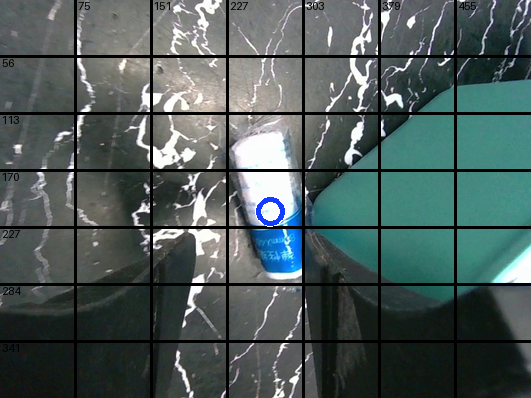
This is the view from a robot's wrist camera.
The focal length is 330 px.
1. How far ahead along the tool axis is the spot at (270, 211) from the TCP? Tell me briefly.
Around 2.5 cm to go.
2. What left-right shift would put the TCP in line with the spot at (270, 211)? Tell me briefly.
Maybe 1.1 cm to the right.
